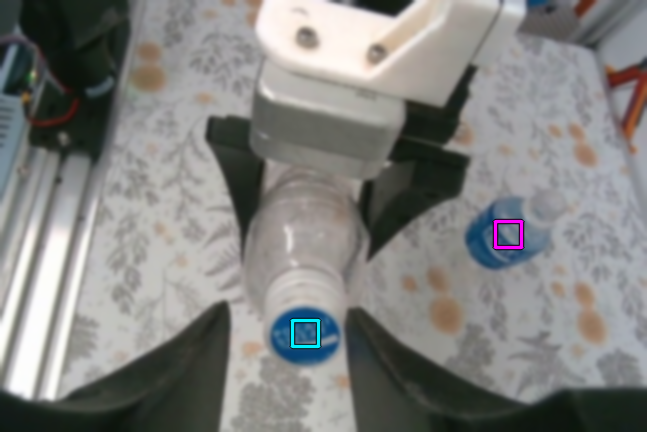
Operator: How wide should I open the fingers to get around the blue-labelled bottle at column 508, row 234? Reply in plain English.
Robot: Just about 6.0 centimetres.
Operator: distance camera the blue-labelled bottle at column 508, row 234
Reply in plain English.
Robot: The blue-labelled bottle at column 508, row 234 sits about 39.4 centimetres away.
